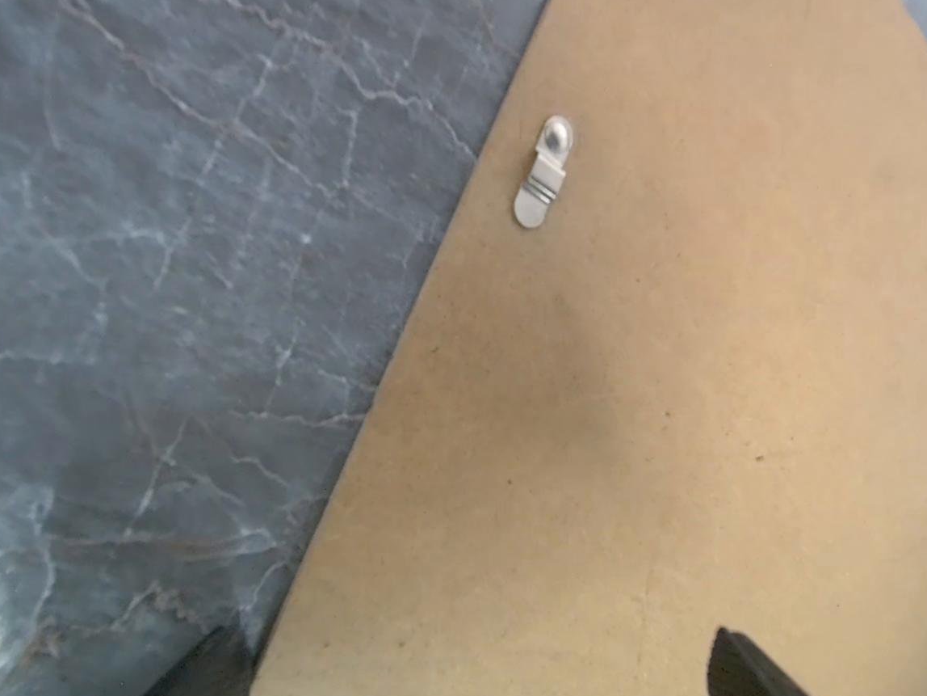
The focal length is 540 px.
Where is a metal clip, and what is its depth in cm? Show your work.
Location: (539, 192)
Edge pixels: (525, 227), (566, 119)
Size in the image = sqrt((566 - 525)**2 + (227 - 119)**2) = 116 px
Actual size ~ 2.3 cm
Distance from the camera = focal length * actual size / size in the image = 540 * 2.3 / 116 = 10.7 cm
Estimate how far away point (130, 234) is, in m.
0.086
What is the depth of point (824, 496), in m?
0.167
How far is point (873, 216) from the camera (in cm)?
16.6
